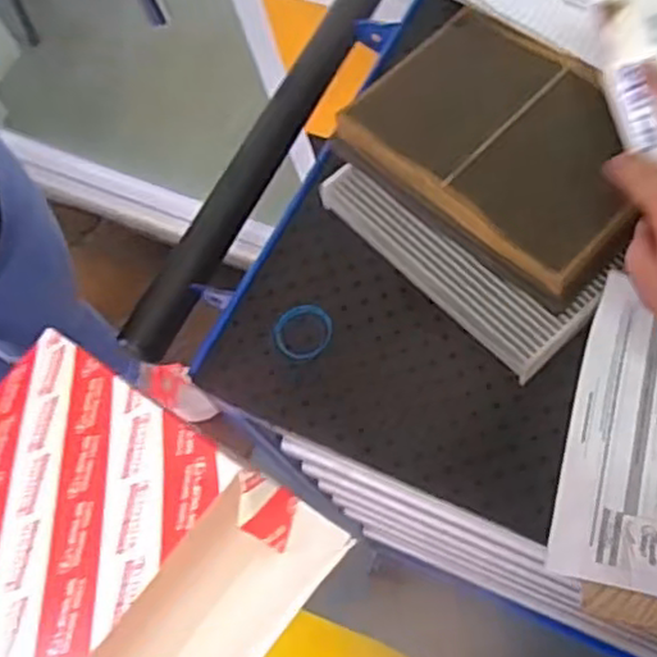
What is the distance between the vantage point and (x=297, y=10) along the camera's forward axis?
0.884 meters

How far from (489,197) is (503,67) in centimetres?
11.7

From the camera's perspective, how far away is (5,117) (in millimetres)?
1936

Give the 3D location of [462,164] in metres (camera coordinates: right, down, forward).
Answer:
(0.098, -0.114, 0.526)

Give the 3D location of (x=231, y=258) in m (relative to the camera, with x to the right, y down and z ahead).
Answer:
(-0.075, -0.058, 0.673)

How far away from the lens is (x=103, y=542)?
36.7cm

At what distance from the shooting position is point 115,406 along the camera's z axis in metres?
0.425

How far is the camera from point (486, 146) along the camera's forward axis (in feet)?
1.734

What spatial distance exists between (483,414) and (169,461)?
0.764 ft

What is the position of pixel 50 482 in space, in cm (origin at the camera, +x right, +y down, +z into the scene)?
(-13.8, 8.1, 41.9)

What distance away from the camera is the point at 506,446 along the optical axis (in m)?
0.505

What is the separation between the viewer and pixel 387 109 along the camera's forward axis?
1.837 ft

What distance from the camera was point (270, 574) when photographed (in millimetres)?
354

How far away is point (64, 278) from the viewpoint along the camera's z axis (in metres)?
1.068

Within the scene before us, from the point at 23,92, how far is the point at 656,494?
187.9 centimetres

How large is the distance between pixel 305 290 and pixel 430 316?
0.098 m
